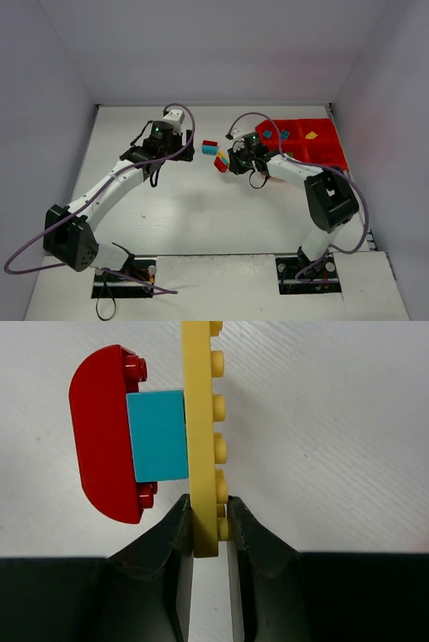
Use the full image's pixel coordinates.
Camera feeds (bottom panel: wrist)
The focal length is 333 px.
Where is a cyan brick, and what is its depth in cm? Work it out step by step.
Location: (156, 436)
Opposite edges: (154, 390), (161, 480)
Apparent span = sqrt((161 - 154)^2 + (480 - 390)^2) = 90 px
True span: about 3.2 cm
Distance = focal length * true span / apparent span = 333 * 3.2 / 90 = 11.8 cm
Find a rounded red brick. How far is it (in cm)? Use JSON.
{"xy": [104, 435], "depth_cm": 11.7}
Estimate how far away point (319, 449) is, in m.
0.18
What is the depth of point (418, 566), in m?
0.03
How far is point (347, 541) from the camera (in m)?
0.19
